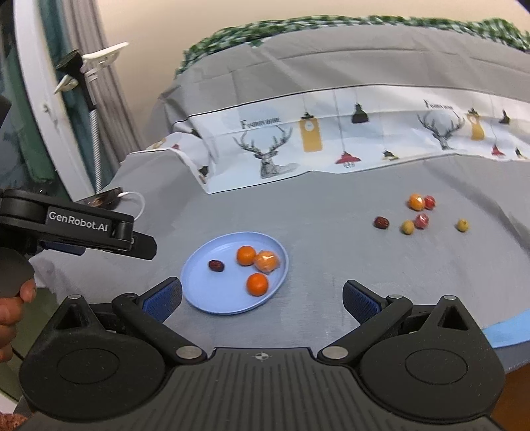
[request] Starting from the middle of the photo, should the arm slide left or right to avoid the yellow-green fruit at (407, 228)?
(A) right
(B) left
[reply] B
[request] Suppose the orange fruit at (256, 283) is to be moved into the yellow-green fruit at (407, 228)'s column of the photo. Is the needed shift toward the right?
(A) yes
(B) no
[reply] A
